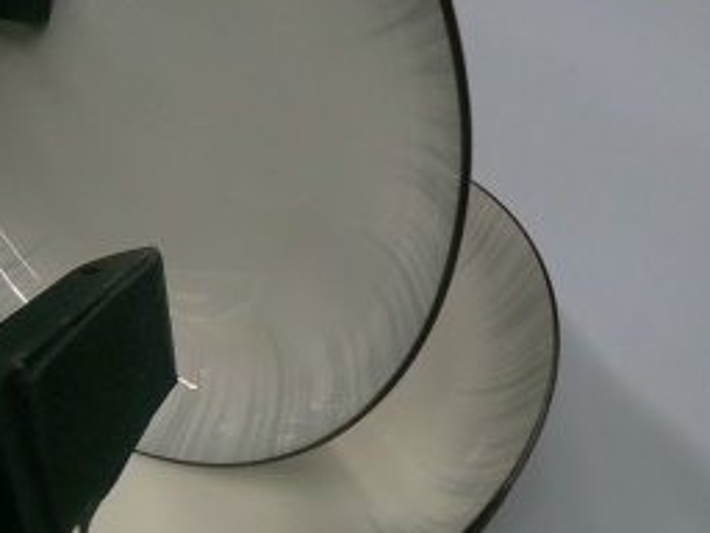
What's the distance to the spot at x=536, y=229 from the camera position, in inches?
Looks like 9.7 in.
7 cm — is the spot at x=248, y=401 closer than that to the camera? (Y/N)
N.
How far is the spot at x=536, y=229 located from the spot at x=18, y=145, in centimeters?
The distance is about 18.7 cm.
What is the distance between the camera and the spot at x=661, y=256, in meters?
Maybe 0.228 m.
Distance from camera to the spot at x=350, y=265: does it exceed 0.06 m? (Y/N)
Y.
